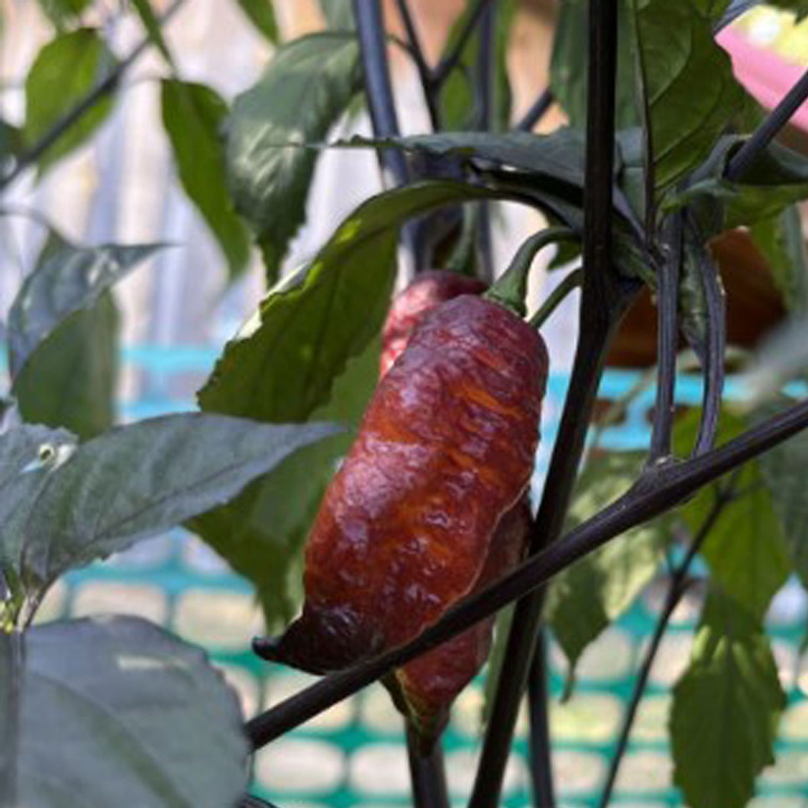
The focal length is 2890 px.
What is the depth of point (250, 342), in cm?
58.1
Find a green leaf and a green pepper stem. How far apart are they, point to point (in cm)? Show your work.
Green leaf: at (147, 484), depth ≈ 44.8 cm
Green pepper stem: at (521, 269), depth ≈ 52.7 cm
Difference in the image plane ≈ 7.1 cm
Depth difference = 52.7 - 44.8 = 7.9 cm
Distance = √(difference in the image plane² + depth difference²) = √(7.1² + 7.9²) = 10.6 cm
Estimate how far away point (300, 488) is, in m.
0.687
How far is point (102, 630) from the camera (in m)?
0.428
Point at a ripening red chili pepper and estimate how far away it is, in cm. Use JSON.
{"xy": [427, 502], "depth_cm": 49.2}
